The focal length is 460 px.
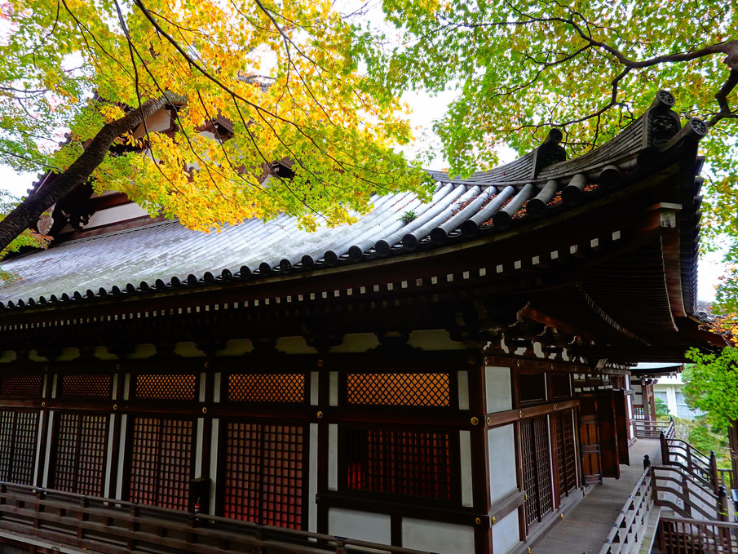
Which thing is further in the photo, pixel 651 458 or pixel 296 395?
pixel 651 458

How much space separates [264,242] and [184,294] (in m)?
2.17

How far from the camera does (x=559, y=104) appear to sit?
30.5ft

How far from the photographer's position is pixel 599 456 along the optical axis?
12397 mm

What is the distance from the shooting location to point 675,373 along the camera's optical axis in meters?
20.3

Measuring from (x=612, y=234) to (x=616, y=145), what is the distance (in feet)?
2.76

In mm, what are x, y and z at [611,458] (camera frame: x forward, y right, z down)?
(12946, 6670, 5015)

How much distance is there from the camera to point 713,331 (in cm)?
741

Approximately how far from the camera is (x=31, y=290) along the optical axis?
28.4 feet

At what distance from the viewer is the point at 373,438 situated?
5965mm

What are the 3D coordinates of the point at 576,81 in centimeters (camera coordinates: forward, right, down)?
(839, 372, -351)

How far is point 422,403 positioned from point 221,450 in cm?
334

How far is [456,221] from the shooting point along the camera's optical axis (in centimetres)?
476

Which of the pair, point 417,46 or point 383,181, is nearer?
point 383,181

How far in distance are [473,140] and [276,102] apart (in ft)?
12.0

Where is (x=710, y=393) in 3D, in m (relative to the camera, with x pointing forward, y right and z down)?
(6.76, 4.88, 1.67)

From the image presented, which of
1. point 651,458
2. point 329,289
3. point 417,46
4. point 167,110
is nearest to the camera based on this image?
point 329,289

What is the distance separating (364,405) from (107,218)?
10.8 meters

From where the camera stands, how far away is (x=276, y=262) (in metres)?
5.32

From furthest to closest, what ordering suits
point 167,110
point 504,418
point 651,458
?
point 651,458 > point 167,110 > point 504,418

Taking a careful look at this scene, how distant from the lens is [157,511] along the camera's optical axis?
21.8 ft

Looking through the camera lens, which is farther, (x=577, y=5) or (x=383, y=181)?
(x=577, y=5)

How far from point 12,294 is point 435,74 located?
876cm
